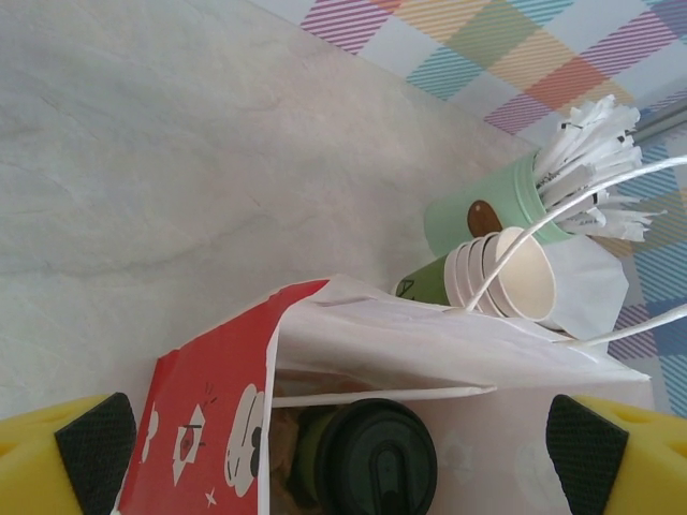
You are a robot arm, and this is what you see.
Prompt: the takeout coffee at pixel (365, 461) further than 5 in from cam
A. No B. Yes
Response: B

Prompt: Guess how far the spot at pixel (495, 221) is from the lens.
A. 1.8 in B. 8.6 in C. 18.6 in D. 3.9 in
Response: C

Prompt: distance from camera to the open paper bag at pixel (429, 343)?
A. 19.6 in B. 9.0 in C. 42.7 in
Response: B

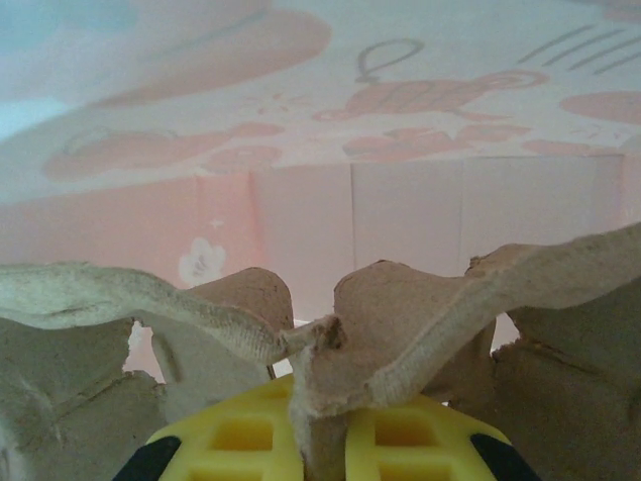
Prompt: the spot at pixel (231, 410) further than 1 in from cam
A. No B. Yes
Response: B

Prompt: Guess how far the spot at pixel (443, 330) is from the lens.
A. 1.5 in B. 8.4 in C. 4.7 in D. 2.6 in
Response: D

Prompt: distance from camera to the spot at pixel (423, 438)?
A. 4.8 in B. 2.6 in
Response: B

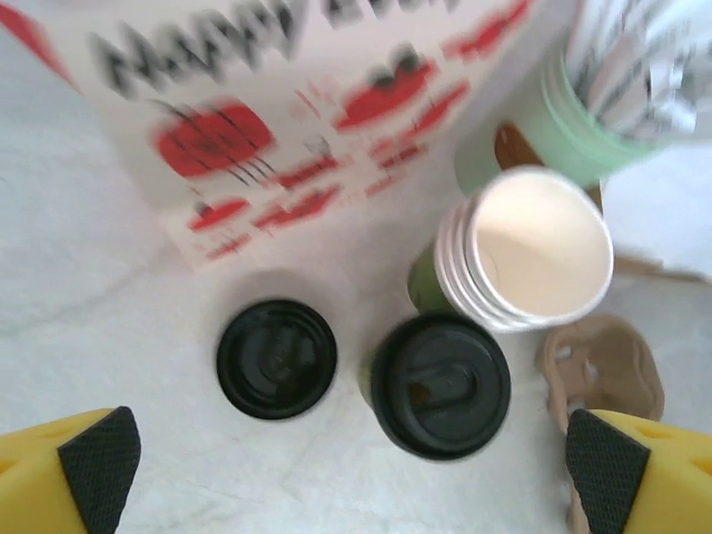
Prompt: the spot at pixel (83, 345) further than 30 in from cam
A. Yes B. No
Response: B

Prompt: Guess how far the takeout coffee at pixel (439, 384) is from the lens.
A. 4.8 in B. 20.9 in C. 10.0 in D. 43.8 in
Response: C

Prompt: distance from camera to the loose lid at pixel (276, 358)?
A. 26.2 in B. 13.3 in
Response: B

